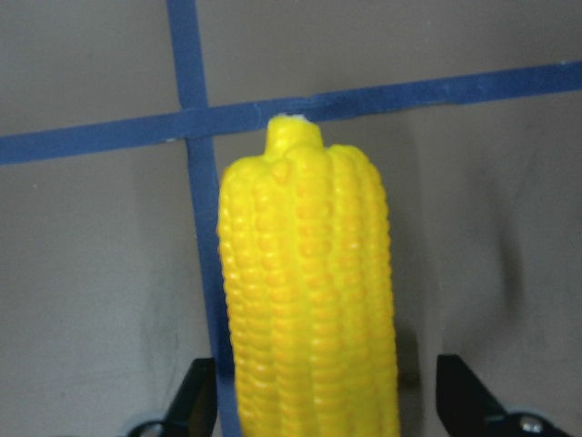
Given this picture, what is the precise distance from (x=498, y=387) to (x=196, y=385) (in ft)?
0.357

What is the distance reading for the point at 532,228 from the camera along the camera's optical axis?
0.496 ft

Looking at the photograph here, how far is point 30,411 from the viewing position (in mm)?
158

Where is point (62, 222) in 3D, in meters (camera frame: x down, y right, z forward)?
(0.001, -0.084, 0.154)

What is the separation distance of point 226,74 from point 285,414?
111mm

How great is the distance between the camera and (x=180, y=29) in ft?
0.485

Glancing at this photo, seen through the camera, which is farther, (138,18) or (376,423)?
(138,18)

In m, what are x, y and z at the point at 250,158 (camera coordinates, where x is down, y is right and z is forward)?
(-0.017, -0.011, 0.115)

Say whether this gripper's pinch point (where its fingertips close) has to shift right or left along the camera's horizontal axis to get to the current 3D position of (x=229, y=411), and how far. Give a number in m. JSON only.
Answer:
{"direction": "left", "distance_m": 0.029}

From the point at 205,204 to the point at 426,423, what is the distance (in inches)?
3.86

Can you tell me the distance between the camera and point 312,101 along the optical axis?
149 millimetres

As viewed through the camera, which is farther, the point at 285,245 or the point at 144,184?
the point at 144,184

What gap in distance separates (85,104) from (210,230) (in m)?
0.063

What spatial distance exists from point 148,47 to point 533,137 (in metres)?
0.140

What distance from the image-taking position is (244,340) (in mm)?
114

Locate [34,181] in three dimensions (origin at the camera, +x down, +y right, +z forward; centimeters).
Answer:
(-1.4, -9.4, 15.3)

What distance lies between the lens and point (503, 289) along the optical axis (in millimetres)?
153

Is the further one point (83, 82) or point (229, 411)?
point (83, 82)

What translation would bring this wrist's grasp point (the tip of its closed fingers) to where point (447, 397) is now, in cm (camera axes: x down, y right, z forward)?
(-0.4, 3.5, -3.4)

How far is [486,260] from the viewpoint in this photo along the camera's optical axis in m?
0.152

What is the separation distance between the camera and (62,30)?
5.87 inches

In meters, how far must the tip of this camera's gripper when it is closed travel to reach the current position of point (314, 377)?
0.055

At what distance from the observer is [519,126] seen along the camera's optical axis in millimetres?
149

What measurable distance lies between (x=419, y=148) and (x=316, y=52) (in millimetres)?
50
